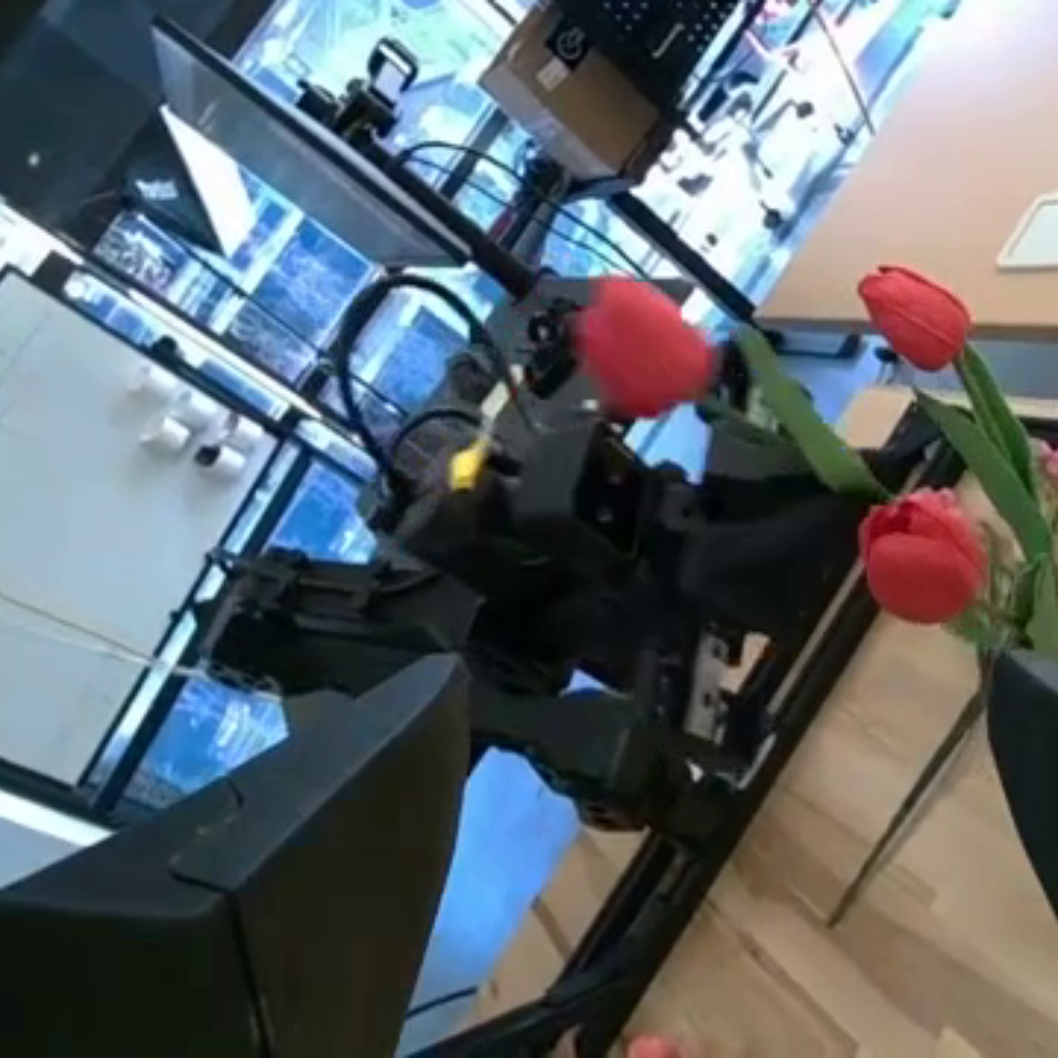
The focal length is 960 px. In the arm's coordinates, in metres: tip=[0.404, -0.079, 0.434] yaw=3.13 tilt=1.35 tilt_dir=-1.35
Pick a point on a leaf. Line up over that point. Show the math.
Leaf: at (1009, 498)
Going straight down, the gripper lands: right of the picture
Error right in the picture ≈ -0.017 m
Error up in the picture ≈ 0.243 m
Picture right, in the arm's axes = (cos(yaw), sin(yaw)) = (cos(3.13), sin(3.13)) = (-1.000, 0.012)
Picture up, in the arm's axes = (-sin(yaw), cos(yaw)) = (-0.012, -1.000)
Move = error right × picture right + error up × picture up = -0.017 × (-1.000, 0.012) + 0.243 × (-0.012, -1.000) = (0.014, -0.243) m
Target = tip + move = (0.404, -0.079) + (0.014, -0.243) = (0.418, -0.322) m
Distance to move = √(0.014² + (-0.243)²) = 0.243 m
Lined up before the move (within 0.02 m)? 0.243 ≥ 0.02, so no
